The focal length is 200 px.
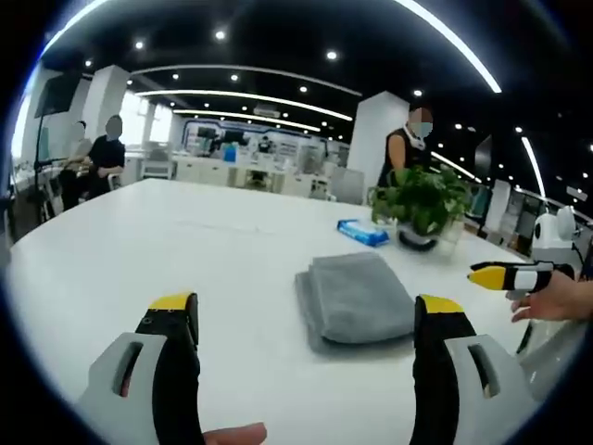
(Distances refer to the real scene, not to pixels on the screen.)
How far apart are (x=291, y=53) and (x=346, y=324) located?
392.1cm

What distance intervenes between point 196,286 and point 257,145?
229.74 inches

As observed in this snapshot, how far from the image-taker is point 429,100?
305.6cm

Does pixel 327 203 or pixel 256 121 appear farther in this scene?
pixel 256 121

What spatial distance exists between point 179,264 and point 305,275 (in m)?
0.236

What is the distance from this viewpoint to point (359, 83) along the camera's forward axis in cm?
339.9

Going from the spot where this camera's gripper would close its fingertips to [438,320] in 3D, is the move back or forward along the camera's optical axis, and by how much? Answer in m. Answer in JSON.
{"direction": "back", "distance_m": 0.057}

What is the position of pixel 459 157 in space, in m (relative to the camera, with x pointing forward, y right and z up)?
(4.518, 4.776, 1.768)

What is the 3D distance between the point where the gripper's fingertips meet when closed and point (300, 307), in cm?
17.5

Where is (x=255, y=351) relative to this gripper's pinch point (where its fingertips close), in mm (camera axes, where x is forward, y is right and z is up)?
(55, -54, -106)

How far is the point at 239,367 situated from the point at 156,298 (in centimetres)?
15.6

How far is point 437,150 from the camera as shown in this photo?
462.6 cm

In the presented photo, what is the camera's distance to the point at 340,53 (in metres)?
2.525

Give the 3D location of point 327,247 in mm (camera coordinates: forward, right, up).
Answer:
(529, 61, -89)

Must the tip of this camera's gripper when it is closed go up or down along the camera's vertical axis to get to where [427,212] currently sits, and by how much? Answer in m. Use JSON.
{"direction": "up", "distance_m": 0.055}

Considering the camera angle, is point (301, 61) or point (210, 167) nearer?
point (210, 167)

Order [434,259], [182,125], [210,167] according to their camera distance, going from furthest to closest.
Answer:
1. [182,125]
2. [210,167]
3. [434,259]

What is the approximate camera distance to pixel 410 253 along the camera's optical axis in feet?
1.923

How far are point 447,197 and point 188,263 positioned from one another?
0.738 m

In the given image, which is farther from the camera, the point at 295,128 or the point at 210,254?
the point at 295,128

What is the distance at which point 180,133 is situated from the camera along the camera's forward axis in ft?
16.620

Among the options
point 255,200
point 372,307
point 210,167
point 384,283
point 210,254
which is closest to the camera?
point 372,307

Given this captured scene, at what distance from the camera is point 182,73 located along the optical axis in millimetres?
3021

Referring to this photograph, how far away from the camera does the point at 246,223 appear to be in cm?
57.6

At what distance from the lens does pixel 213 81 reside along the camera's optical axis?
3644 mm

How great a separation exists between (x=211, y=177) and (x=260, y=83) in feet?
10.192

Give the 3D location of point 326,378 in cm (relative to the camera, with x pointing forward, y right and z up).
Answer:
(15.6, 2.3, -17.8)
